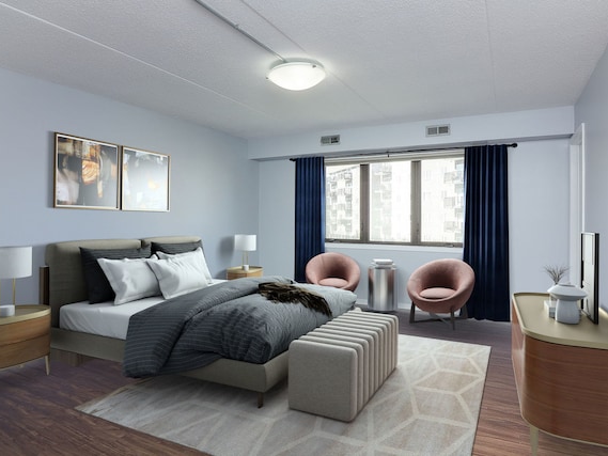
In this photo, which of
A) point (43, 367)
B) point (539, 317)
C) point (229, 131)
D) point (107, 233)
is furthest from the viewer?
point (229, 131)

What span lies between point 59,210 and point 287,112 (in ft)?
8.87

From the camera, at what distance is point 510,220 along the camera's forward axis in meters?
5.06

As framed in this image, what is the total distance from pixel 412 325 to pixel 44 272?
13.2 feet

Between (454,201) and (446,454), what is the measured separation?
157 inches

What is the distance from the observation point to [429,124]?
520 cm

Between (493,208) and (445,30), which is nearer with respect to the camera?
(445,30)

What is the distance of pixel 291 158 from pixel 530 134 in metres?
3.44

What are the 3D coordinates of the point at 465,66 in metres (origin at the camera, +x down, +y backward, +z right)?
(-1.39, -3.37, 1.39)

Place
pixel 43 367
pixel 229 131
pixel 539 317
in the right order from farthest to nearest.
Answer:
pixel 229 131
pixel 43 367
pixel 539 317

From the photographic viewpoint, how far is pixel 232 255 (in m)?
6.23

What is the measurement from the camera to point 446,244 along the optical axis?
220 inches

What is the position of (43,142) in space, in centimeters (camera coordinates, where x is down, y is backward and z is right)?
(-80, -377, -243)

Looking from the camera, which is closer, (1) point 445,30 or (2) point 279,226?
(1) point 445,30

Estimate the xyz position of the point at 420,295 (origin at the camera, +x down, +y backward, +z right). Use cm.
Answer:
(84, -487, 145)

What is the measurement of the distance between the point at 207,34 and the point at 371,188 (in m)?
3.83

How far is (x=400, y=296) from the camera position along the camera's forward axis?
5809mm

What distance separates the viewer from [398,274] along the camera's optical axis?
5.81 meters

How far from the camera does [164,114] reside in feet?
16.4

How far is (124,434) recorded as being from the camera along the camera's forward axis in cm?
246

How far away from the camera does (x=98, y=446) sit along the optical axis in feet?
7.63

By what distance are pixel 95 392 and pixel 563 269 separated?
200 inches

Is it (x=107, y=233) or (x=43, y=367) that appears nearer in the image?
(x=43, y=367)
